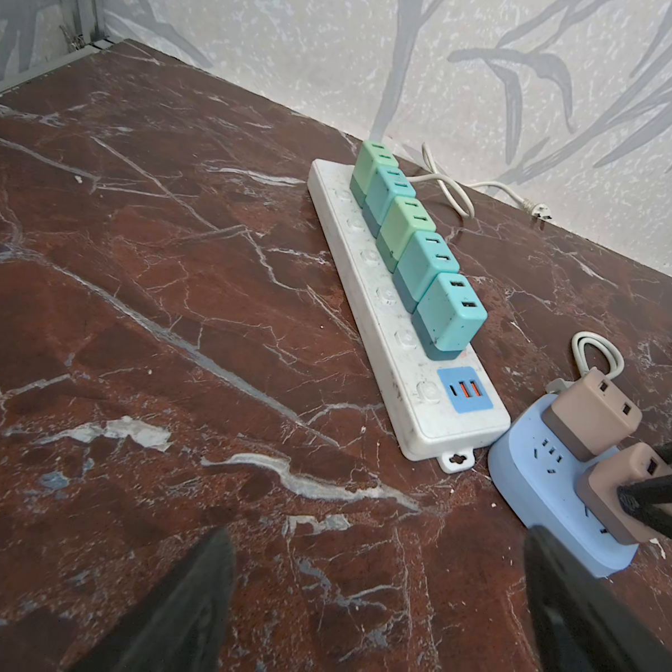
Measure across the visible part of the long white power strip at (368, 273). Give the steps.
Actual size ≈ 30.2 cm
Edges: (311, 167), (473, 465)
Size in pixels = √((473 − 311)² + (465 − 167)²) = 339 px
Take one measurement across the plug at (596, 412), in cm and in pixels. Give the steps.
Actual size ≈ 4.9 cm
Edges: (563, 442), (621, 391)
Size in pixels = √((621 − 563)² + (442 − 391)²) = 77 px
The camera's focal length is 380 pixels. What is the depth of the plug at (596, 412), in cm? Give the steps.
Depth = focal length × actual size / size in pixels = 380 × 4.9 / 77 = 24.2 cm
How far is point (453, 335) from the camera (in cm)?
25.1
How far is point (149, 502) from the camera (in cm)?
18.2
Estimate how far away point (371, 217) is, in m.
0.34
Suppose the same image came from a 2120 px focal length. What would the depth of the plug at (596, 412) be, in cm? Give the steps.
Depth = focal length × actual size / size in pixels = 2120 × 4.9 / 77 = 134.9 cm
